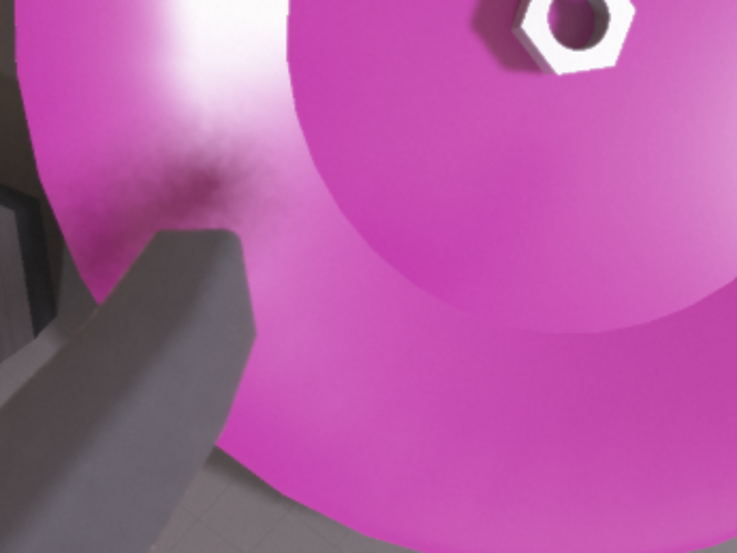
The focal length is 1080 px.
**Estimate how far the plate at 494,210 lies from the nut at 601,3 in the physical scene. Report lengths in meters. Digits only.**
0.045

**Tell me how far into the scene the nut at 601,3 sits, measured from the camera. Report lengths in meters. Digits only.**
0.200

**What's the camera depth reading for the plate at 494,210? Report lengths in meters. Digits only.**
0.212

